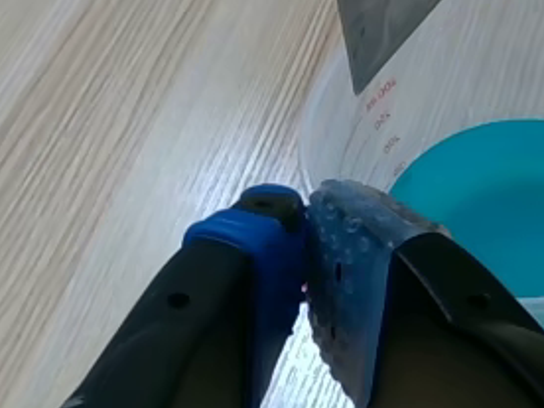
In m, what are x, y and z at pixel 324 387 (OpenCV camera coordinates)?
(0.016, 0.056, 0.240)

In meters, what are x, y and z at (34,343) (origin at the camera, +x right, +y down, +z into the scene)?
(-0.086, 0.051, 0.280)

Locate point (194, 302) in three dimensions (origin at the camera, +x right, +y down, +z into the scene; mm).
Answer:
(-9, 12, 91)

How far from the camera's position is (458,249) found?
0.333ft

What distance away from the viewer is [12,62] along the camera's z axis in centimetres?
36.8

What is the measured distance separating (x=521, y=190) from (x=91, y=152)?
0.567ft

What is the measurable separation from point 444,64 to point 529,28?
0.91 inches

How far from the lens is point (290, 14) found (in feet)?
1.08

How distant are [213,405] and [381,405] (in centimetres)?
2.8

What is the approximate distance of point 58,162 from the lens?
1.062 feet

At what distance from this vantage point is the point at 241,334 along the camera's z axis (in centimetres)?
10.2

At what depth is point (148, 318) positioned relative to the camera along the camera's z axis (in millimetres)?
88

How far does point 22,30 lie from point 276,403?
0.24 meters

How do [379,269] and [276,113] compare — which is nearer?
[379,269]

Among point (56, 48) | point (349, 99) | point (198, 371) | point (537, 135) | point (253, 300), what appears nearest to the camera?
point (198, 371)

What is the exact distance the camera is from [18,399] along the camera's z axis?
26.9cm

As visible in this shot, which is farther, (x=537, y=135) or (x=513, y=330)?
(x=537, y=135)

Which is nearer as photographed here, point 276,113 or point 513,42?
point 513,42

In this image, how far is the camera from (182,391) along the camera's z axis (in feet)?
0.26

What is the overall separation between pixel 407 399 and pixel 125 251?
203 mm

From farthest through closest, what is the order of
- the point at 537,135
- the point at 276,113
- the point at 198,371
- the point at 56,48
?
the point at 56,48, the point at 276,113, the point at 537,135, the point at 198,371

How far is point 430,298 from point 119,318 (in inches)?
7.85

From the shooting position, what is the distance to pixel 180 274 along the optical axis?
97 mm
